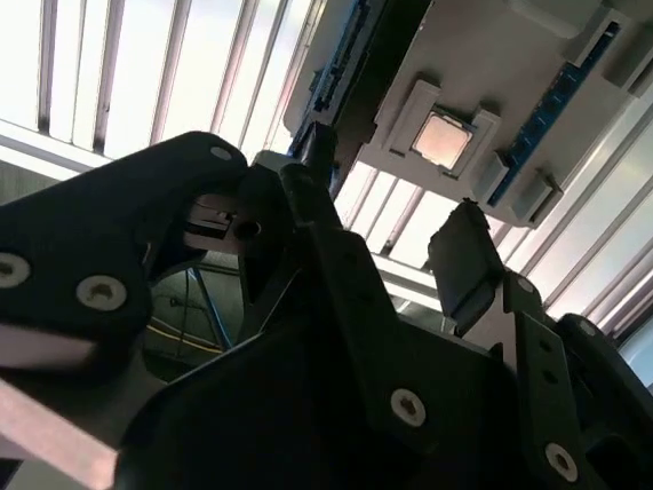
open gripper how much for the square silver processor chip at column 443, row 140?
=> 3.2cm
